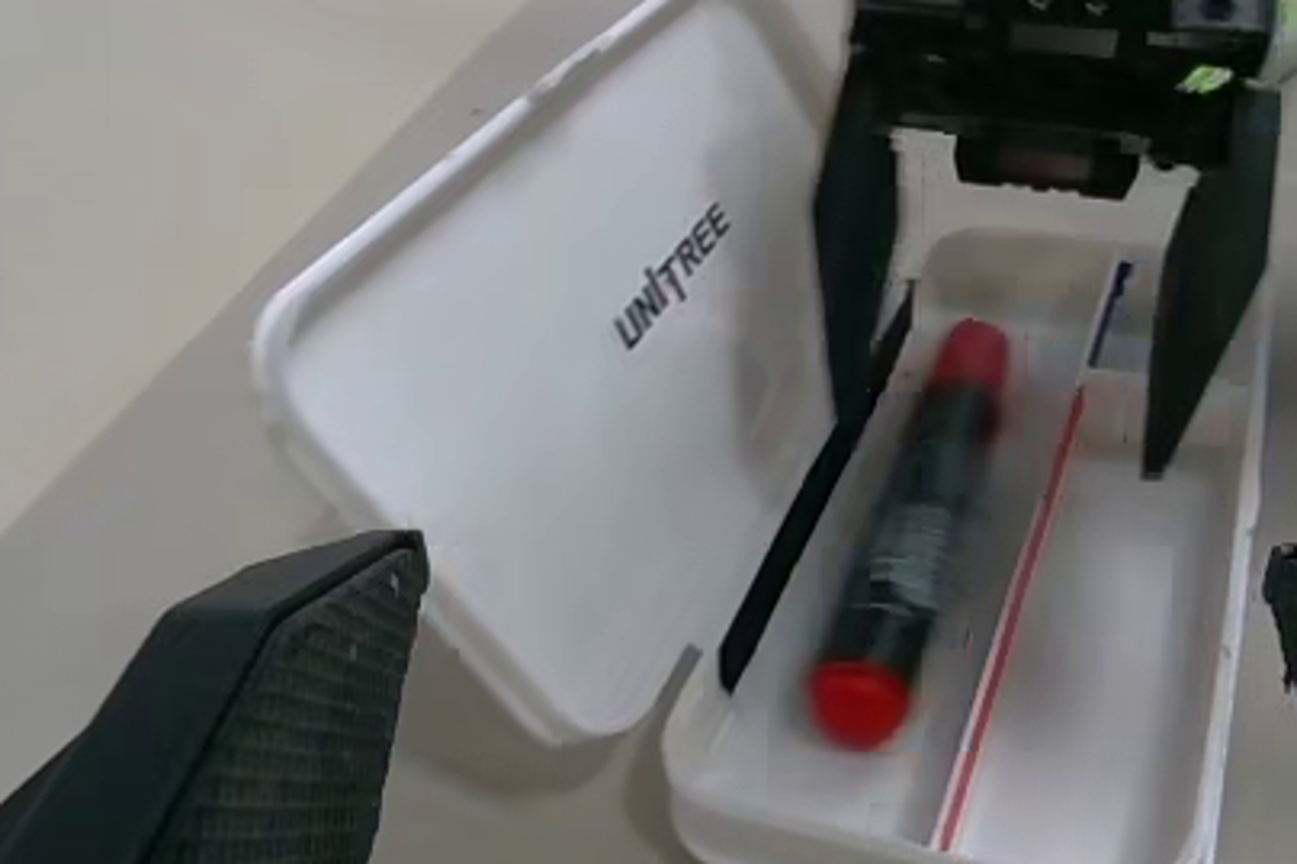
(1) In this image, is the red marker narrower than 4 cm? Answer yes or no.
Solution: Yes.
